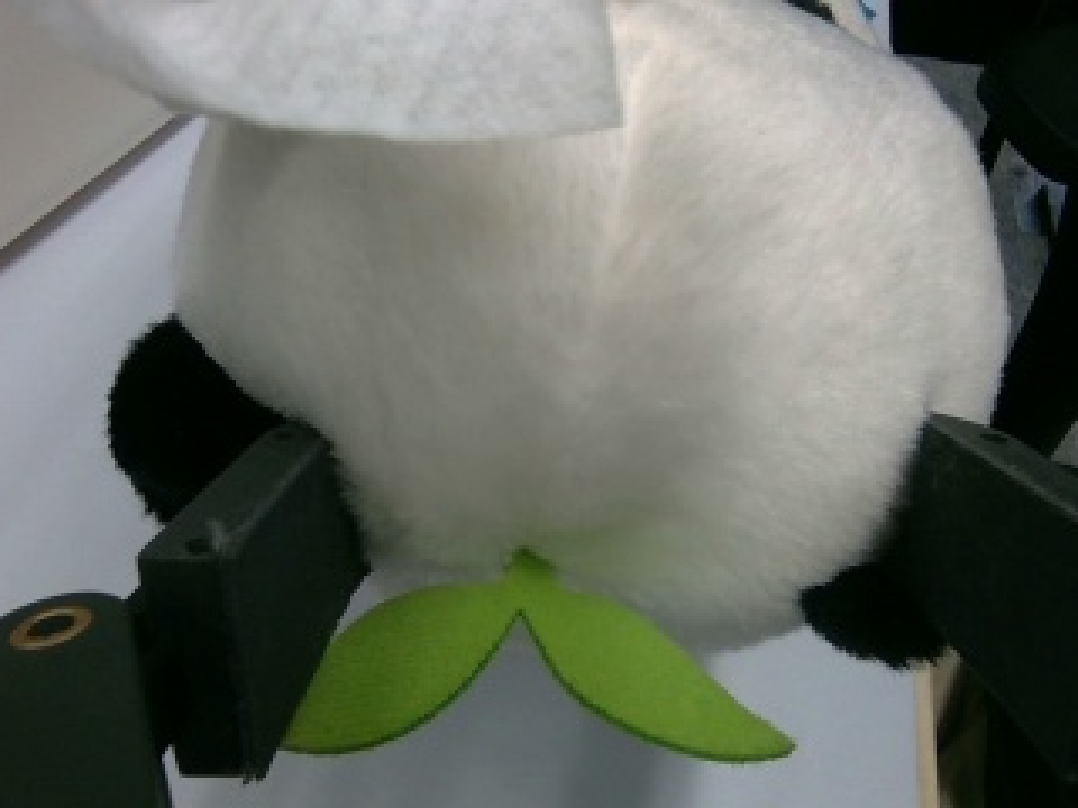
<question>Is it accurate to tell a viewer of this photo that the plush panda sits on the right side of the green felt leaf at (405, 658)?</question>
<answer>Yes</answer>
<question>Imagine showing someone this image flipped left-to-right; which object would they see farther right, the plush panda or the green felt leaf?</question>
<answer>The green felt leaf</answer>
